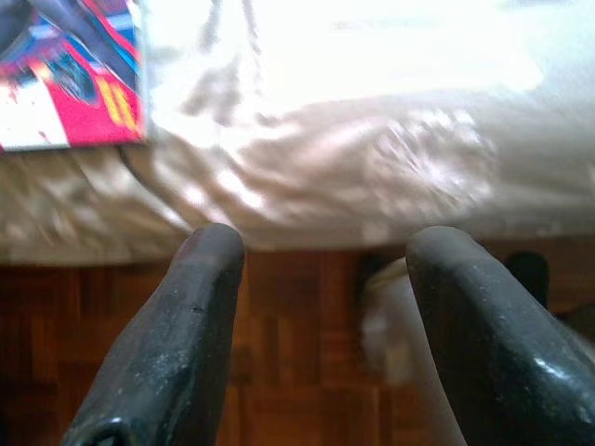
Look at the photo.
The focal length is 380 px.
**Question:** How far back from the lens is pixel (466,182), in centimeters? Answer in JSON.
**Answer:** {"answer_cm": 23.6}

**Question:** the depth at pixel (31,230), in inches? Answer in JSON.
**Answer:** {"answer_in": 11.6}

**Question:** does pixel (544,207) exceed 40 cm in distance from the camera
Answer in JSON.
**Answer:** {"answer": false}

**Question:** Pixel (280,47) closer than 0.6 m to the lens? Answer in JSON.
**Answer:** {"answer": true}

